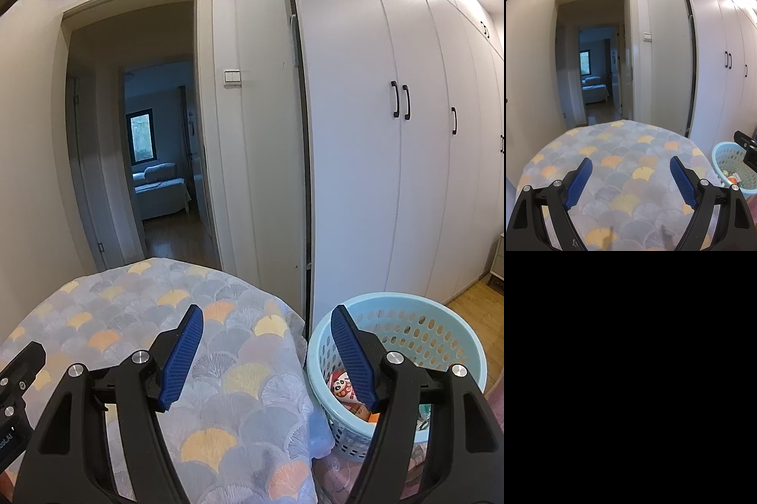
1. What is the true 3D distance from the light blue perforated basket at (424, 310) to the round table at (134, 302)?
That's roughly 511 mm.
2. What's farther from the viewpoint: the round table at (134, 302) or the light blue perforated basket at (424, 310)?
I think the round table.
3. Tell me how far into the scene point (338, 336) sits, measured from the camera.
Approximately 104 mm.
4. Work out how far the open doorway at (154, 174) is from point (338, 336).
I'd say 4869 mm.
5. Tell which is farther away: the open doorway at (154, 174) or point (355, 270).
The open doorway at (154, 174) is the farther one.
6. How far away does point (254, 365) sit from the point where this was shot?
Around 260 mm.
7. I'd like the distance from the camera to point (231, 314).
About 350 mm.
